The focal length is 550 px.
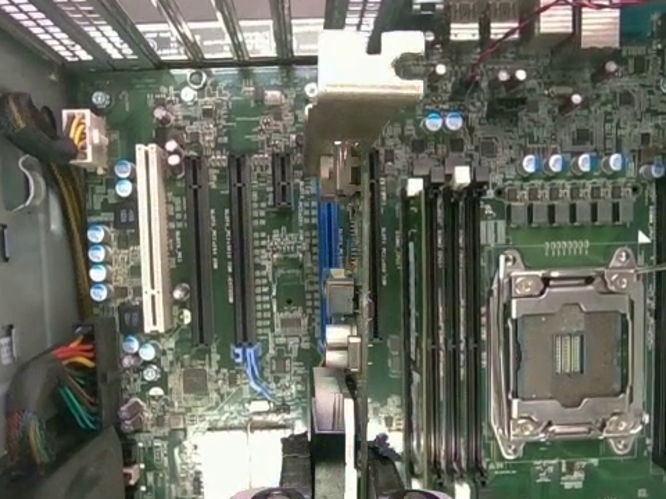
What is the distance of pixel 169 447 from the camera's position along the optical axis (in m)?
0.258

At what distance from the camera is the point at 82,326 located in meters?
0.234

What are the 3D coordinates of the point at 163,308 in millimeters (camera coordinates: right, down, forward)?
(-78, 27, 246)

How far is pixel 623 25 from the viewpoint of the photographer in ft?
0.857

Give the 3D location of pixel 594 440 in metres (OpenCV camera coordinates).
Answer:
(0.130, 0.095, 0.269)

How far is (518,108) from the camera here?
261mm

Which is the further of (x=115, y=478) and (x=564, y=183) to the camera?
(x=564, y=183)

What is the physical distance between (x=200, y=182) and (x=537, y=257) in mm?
165

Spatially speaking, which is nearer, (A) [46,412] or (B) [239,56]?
(A) [46,412]

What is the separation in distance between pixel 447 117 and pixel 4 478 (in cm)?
23.0

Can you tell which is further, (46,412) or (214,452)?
(214,452)

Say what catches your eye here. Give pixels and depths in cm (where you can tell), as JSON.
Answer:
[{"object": "card", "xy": [339, 362]}, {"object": "empty processor socket", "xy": [568, 351], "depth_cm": 26.6}, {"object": "green motherboard", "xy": [562, 155], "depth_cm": 26.8}]

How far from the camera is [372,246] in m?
0.263

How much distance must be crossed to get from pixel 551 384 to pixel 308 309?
4.88 inches

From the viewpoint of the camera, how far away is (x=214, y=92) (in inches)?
10.28

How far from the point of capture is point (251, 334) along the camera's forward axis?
0.259 metres

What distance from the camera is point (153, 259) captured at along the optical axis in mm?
248

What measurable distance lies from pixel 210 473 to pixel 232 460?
0.013 m
